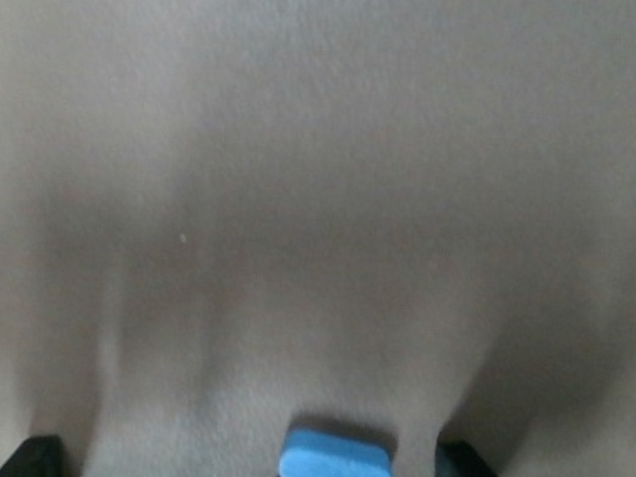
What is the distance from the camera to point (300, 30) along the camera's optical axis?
124mm

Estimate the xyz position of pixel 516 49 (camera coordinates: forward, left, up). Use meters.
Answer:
(0.124, -0.038, 0.036)

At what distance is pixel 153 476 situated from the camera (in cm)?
14.7

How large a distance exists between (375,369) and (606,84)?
2.89 inches

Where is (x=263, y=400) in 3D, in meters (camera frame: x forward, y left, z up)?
(0.142, 0.012, -0.035)

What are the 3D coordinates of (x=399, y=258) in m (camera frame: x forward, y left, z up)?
(0.134, -0.017, -0.004)

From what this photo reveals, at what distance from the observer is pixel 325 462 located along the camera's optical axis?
0.448 ft

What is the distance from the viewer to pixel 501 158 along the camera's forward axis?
0.13 metres

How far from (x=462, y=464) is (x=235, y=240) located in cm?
6.6

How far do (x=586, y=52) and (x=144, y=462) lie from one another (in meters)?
0.13

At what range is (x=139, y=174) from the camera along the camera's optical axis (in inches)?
5.17

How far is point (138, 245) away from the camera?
135mm

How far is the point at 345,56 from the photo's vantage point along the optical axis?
125 mm

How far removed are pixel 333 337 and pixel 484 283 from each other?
33mm

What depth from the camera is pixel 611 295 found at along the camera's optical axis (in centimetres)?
13.4

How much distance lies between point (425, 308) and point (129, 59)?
0.08 meters

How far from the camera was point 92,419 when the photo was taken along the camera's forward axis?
0.14m
